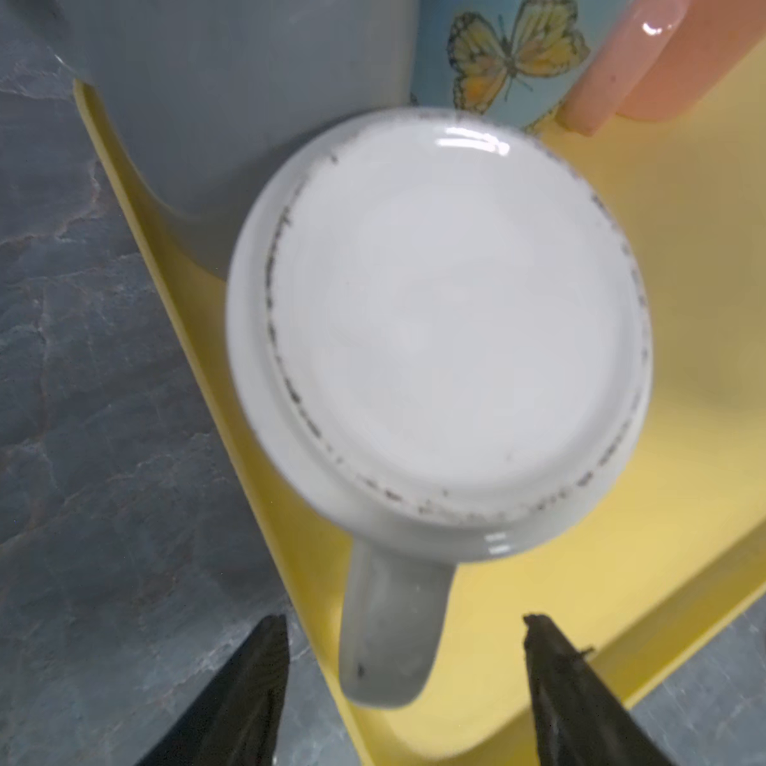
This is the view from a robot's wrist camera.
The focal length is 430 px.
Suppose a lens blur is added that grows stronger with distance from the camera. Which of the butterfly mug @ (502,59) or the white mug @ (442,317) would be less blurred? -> the white mug
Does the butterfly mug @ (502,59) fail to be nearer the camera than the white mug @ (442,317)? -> yes
